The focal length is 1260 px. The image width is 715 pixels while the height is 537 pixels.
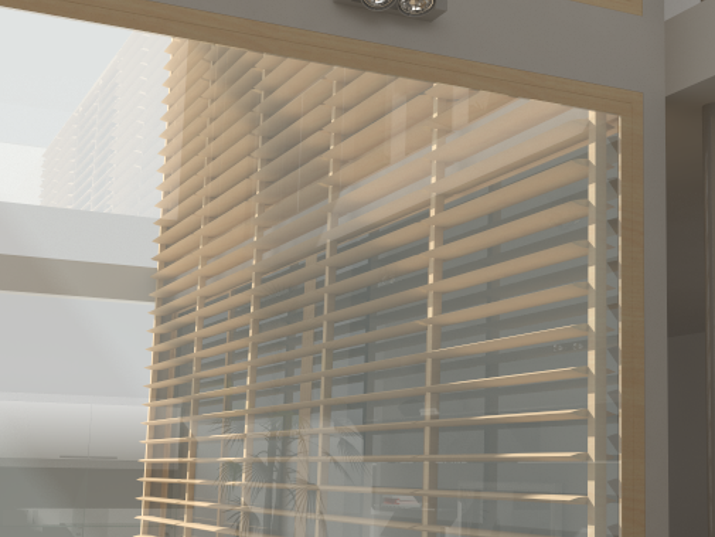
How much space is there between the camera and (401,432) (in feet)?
13.3

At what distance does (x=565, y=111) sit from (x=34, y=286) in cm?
194

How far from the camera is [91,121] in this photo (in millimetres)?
3826

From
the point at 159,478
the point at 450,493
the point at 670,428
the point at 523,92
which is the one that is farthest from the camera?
the point at 670,428

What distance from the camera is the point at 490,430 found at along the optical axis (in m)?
4.18

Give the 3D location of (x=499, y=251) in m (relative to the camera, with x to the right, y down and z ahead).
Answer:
(0.49, -0.06, 4.29)

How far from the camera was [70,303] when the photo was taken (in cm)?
373

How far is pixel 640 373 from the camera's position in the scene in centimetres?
444

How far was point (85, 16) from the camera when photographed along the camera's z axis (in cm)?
386

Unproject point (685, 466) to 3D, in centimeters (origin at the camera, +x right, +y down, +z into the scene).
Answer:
(323, 196, 1216)

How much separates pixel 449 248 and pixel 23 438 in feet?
4.83

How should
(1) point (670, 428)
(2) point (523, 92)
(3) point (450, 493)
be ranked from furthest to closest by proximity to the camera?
1. (1) point (670, 428)
2. (2) point (523, 92)
3. (3) point (450, 493)

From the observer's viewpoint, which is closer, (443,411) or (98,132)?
(98,132)

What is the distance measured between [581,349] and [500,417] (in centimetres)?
40

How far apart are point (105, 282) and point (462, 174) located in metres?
1.25

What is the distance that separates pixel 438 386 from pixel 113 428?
41.3 inches

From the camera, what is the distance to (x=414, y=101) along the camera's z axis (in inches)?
167

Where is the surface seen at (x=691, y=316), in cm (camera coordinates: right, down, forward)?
(297, 43, 1094)

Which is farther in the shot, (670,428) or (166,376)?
(670,428)

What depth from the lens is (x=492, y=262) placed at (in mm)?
4272

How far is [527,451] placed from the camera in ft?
13.9

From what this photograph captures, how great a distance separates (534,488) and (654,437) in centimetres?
53
